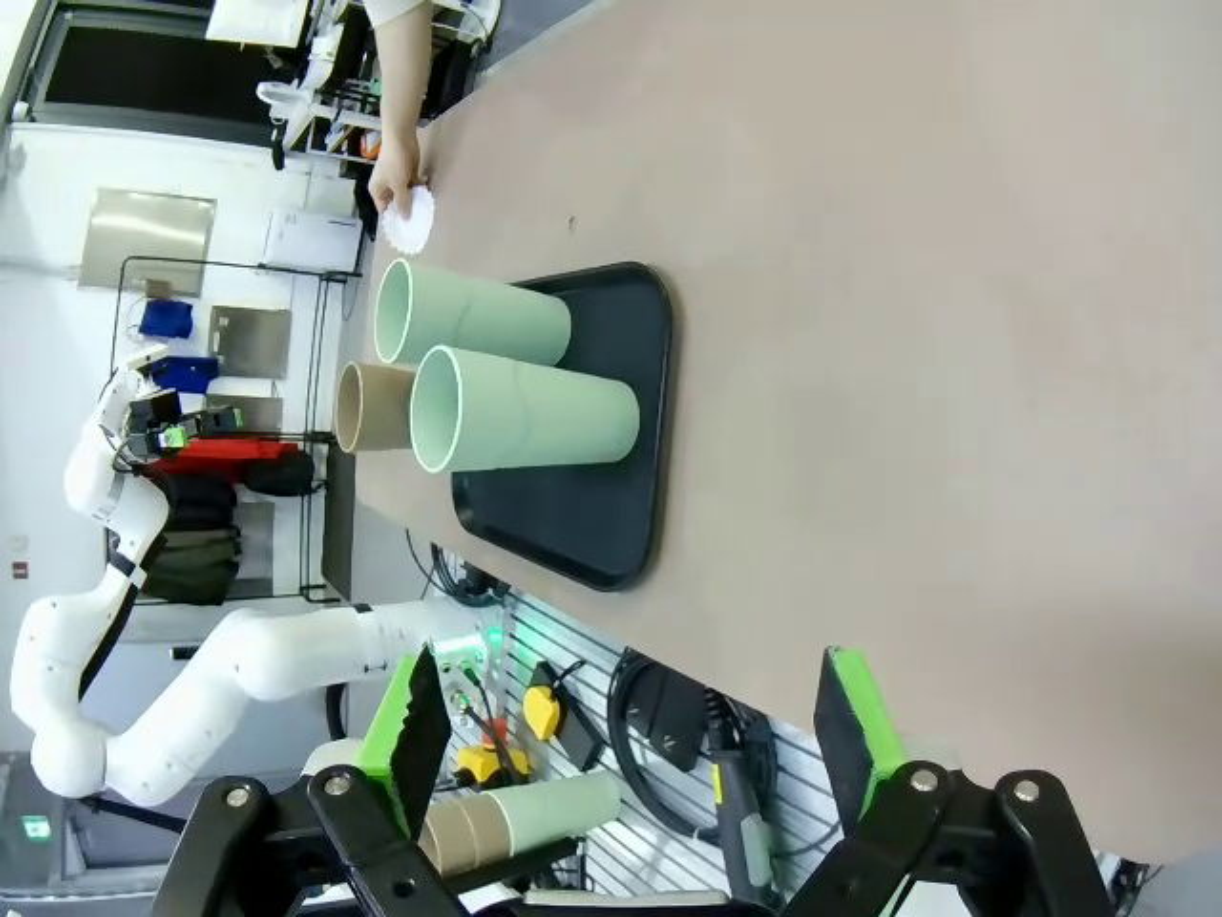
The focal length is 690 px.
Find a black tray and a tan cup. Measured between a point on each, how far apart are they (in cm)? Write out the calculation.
Black tray: at (579, 520), depth ≈ 59.9 cm
Tan cup: at (371, 392), depth ≈ 59.7 cm
Offset in the image plane ≈ 22.2 cm
Depth offset = 59.9 − 59.7 = 0.2 cm
Total distance = √(offset in the image plane² + depth offset²) = √(22.2² + 0.2²) = 22.2 cm
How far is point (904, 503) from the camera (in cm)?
36.1
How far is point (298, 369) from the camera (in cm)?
395.1
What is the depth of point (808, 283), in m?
0.41
